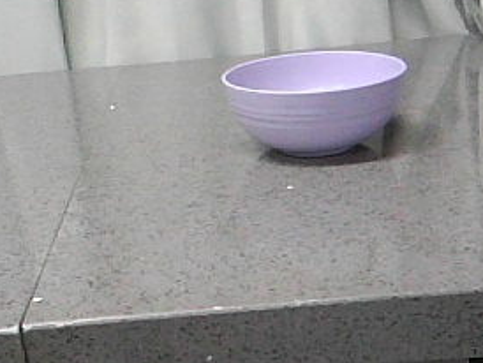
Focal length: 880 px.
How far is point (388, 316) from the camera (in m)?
0.440
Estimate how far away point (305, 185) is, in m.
0.593
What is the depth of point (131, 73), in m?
0.995
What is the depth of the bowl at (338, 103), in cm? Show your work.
Physical size ≈ 11.7 cm
Opposite edges: (231, 103), (397, 103)
Size in the image = 397 - 231 = 166 px
Distance from the camera = focal length × physical size / size in the image = 880 × 11.7 / 166 = 62.0 cm
